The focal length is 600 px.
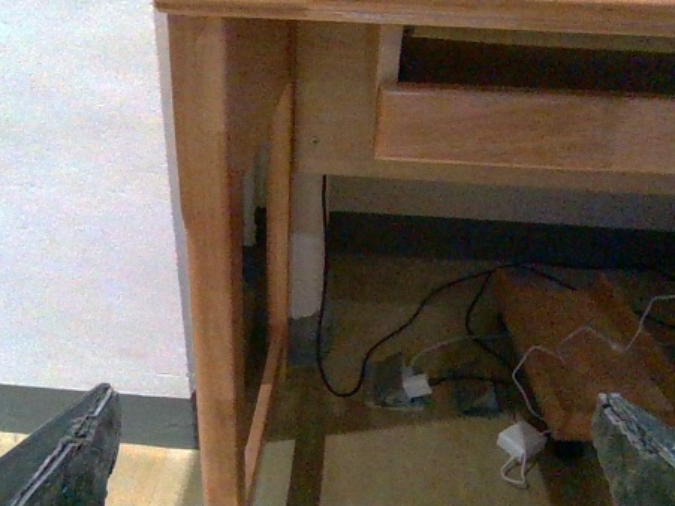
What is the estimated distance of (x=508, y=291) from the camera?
4.498 ft

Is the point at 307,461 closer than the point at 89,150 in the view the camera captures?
No

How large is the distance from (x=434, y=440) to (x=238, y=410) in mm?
539

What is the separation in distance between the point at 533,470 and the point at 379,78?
79.7 cm

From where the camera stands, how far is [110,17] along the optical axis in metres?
0.638

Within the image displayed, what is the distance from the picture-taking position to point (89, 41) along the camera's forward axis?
64.9 centimetres

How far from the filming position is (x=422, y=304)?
4.606 feet

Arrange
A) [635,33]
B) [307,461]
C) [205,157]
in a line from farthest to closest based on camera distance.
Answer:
[307,461], [205,157], [635,33]

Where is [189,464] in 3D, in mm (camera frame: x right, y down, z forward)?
(-237, 339, 927)

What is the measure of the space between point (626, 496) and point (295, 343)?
1066 mm

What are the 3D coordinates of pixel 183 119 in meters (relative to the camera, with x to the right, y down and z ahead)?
(-0.106, -0.091, 0.408)

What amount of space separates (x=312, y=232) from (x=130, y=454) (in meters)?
0.473

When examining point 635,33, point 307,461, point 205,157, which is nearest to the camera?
point 635,33

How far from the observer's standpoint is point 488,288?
4.870 ft

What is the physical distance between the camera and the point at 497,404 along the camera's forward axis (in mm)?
1095

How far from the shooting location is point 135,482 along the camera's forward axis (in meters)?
0.887

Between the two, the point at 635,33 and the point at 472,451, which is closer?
the point at 635,33

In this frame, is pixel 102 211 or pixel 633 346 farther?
pixel 633 346

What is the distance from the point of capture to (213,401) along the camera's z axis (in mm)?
540

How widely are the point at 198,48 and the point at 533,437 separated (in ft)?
2.850

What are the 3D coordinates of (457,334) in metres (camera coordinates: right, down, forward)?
(0.257, 0.178, 1.302)

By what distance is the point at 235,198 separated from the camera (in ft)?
1.545

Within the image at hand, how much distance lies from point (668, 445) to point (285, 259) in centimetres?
93.7
